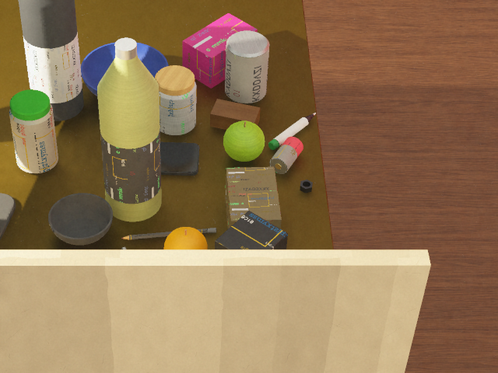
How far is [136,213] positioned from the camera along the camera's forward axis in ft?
5.38

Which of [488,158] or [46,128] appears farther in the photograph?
[488,158]

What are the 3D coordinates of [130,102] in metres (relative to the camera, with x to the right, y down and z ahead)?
(-0.167, -0.118, 1.488)

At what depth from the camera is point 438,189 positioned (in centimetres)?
288.5

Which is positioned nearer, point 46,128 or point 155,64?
point 46,128

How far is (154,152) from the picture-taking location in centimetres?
157.7

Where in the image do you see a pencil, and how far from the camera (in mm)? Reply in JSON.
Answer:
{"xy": [164, 234], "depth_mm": 1627}

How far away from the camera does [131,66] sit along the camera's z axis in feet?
4.84

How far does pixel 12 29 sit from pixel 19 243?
0.55 m

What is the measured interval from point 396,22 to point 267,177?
191.6 centimetres

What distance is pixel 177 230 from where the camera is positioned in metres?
1.57

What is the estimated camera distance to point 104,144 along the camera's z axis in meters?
1.56

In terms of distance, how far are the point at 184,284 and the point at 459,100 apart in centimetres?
227.3

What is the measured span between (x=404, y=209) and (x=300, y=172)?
1.13 m

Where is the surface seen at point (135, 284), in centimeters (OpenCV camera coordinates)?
(-11.0, 9.5, 102.2)

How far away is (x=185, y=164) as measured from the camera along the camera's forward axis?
1.74 metres

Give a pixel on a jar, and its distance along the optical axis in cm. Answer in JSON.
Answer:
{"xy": [177, 99], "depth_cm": 173.7}

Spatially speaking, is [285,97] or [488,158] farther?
[488,158]

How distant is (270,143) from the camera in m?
1.78
